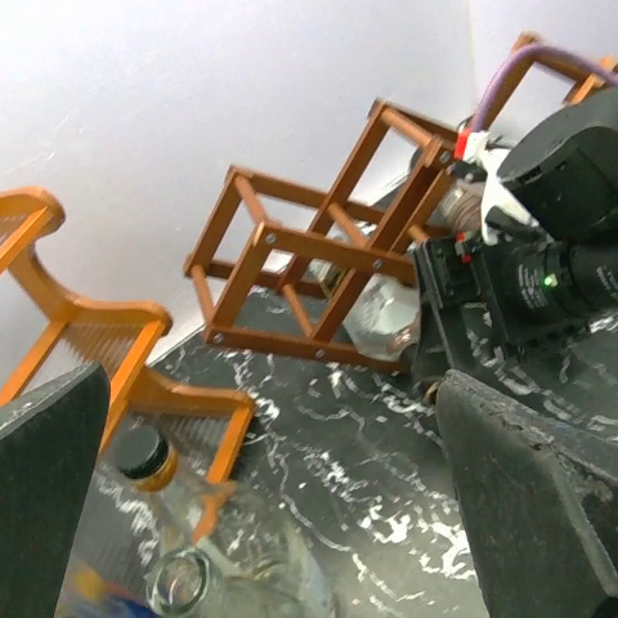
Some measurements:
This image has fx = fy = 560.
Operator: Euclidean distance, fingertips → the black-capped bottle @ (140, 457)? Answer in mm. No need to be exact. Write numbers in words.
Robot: One hundred sixty-one millimetres.
